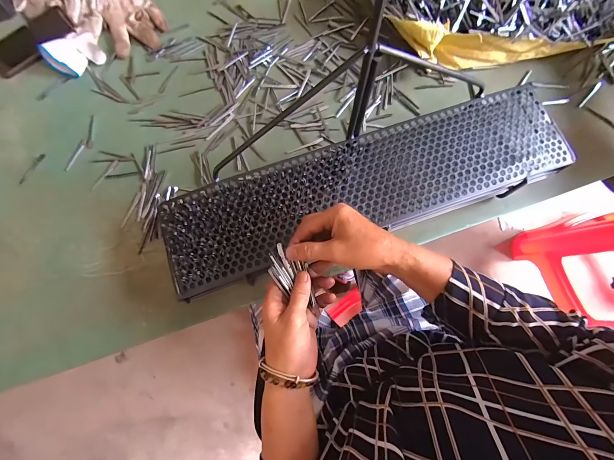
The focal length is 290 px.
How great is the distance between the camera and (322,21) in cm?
57.7

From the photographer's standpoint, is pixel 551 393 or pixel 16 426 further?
pixel 16 426

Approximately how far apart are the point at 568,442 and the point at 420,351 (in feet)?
0.714

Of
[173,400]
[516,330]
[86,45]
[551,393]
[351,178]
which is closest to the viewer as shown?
[551,393]

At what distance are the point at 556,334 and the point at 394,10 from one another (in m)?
0.543

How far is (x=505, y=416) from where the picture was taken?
21.9cm

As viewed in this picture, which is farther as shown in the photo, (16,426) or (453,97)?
(16,426)

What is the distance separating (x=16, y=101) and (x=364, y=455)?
2.581 feet

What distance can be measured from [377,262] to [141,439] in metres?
1.101

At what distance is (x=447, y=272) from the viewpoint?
0.301m

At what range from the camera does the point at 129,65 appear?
1.828 feet

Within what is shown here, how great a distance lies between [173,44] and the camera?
565 mm

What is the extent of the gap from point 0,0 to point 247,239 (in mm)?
696

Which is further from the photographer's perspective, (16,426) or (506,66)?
(16,426)

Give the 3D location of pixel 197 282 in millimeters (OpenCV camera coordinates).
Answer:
(-149, 71, 392)

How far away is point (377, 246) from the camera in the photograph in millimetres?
298

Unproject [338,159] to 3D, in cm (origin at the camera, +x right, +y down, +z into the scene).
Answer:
(4.6, -10.3, 41.9)

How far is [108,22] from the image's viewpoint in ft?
1.861

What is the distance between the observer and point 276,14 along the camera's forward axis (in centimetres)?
58.4

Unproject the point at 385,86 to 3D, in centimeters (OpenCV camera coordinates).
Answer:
(14.6, -26.9, 54.1)

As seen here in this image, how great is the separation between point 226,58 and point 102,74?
0.781ft

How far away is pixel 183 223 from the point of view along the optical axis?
0.400 meters

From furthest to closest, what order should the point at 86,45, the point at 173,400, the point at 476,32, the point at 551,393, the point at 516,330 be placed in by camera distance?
the point at 173,400 → the point at 86,45 → the point at 476,32 → the point at 516,330 → the point at 551,393
